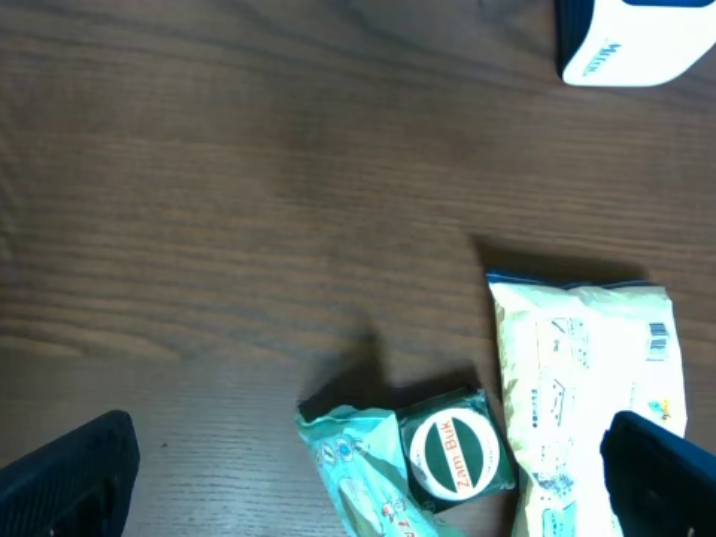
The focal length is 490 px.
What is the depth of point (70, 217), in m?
0.306
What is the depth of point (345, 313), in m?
0.319
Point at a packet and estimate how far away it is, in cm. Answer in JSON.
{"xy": [589, 349], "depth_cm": 27.5}
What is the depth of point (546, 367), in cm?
27.3
